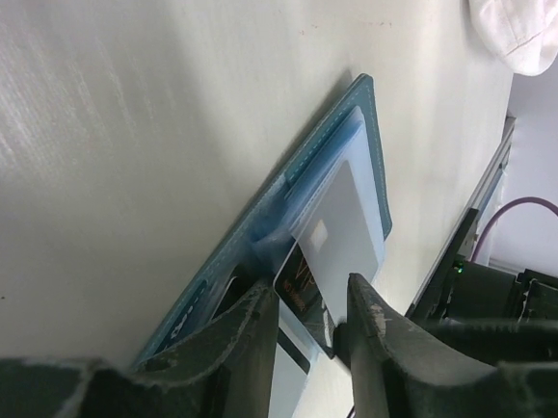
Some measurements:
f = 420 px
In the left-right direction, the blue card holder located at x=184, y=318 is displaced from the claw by 3.4 cm to the left.
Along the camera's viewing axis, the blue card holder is 11.5 cm out.
